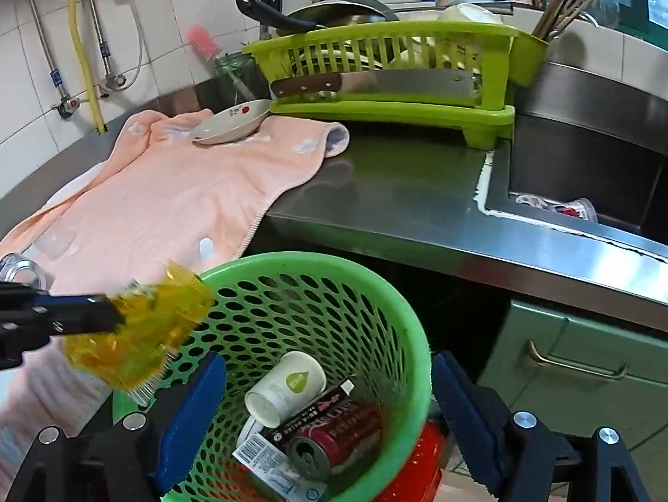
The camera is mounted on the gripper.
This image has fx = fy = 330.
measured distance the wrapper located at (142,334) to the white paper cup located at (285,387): 21.0 centimetres
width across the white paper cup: 5.9 centimetres
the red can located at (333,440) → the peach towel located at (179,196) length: 35.4 centimetres
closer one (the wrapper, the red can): The wrapper
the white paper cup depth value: 34.6 centimetres
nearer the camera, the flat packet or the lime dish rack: The flat packet
